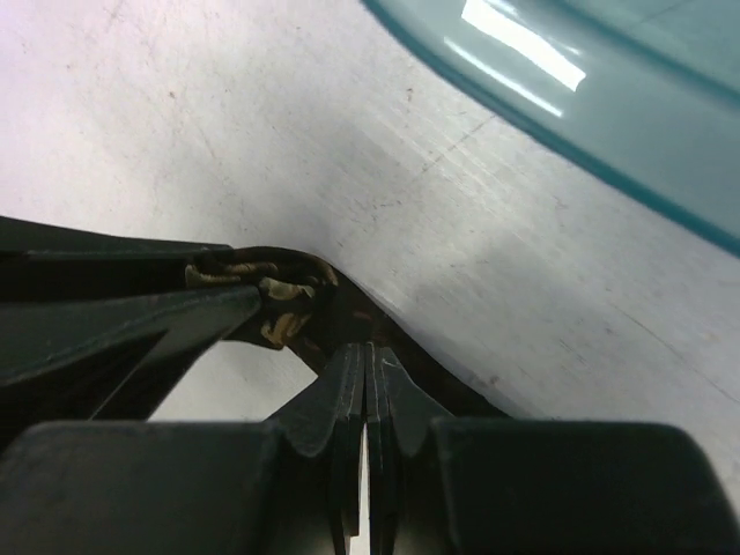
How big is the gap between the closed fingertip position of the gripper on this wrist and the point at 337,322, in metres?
0.035

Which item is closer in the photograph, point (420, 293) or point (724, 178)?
point (724, 178)

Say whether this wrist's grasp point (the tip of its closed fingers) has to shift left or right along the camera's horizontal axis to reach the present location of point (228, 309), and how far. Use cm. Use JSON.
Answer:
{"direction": "left", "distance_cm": 4.2}

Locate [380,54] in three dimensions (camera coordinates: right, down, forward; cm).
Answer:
(0.4, -7.4, 15.1)

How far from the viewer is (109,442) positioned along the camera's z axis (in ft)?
0.102

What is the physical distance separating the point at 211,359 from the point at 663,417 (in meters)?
0.195

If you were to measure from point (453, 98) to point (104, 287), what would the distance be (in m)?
0.119

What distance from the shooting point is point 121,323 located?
0.112m

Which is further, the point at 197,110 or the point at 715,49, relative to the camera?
the point at 197,110

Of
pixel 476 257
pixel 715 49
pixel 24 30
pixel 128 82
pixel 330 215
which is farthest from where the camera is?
pixel 24 30

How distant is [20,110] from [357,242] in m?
0.226

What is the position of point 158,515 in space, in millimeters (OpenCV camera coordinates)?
(-13, 15, 28)

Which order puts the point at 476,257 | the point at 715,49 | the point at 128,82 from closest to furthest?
the point at 715,49 → the point at 476,257 → the point at 128,82

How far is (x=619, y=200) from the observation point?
0.129m

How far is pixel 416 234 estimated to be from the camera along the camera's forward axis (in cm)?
16.1

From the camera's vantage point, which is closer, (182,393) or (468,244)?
(468,244)

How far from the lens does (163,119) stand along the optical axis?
205 mm

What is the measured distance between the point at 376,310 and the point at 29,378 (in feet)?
0.362

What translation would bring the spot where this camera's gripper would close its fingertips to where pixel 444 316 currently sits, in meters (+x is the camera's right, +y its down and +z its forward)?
(0.031, -0.004, 0.015)

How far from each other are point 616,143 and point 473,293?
0.062m

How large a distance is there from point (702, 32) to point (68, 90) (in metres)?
0.268

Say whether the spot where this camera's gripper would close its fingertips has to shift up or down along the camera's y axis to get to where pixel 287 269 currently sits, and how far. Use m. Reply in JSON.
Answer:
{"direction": "up", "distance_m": 0.021}

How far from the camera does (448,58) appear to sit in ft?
0.463

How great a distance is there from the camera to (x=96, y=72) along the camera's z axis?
219 mm

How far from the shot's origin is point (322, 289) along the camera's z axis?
0.585 ft

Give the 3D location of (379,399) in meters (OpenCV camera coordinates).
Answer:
(0.002, 0.025, 0.093)

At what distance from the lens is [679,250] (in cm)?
12.5
